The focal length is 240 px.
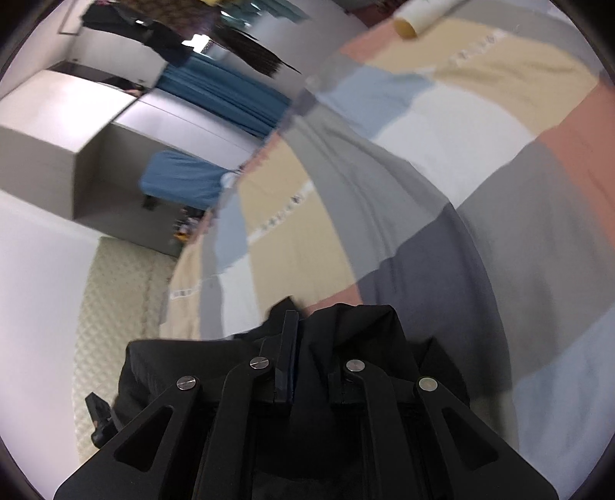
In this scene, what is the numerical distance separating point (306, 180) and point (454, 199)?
11.69 inches

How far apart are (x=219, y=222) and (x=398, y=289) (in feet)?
2.168

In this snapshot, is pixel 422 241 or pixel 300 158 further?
pixel 300 158

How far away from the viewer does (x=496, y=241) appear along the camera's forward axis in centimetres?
16.7

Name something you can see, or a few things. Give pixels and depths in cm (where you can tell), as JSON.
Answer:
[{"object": "garment", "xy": [357, 330]}, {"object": "quilted headboard", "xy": [115, 330], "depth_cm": 77.2}, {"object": "cardboard tube", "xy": [423, 15]}, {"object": "bed cover", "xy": [442, 161], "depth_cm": 22.8}]

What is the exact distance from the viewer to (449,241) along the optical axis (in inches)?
7.92

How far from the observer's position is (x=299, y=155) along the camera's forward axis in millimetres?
487

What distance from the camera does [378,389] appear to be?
0.216ft

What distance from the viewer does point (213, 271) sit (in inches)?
26.37

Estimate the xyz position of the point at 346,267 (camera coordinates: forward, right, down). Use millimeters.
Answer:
(318, 56, 16)

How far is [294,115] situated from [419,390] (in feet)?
2.123

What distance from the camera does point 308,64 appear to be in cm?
148.6

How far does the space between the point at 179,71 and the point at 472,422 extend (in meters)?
2.127

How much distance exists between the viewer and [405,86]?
296 millimetres

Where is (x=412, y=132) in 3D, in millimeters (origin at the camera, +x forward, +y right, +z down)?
(271, 149, -172)

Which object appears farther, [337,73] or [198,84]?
[198,84]

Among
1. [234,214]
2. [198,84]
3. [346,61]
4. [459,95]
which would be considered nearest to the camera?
[459,95]

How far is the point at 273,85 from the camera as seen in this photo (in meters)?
1.584
